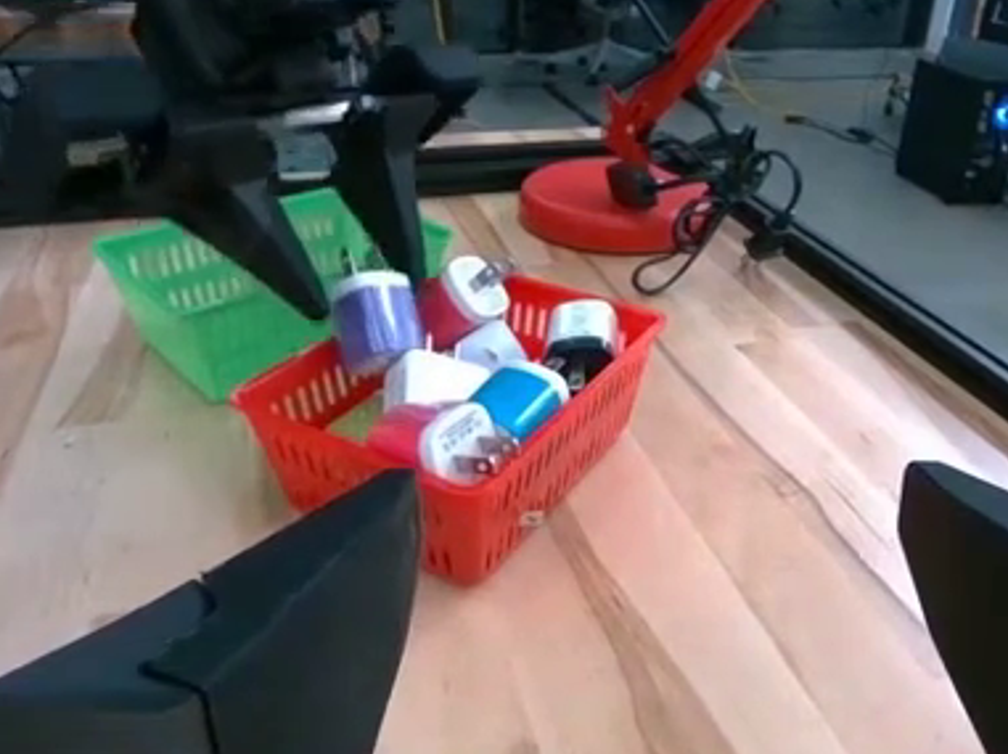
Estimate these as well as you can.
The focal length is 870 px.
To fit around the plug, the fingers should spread 36 mm.
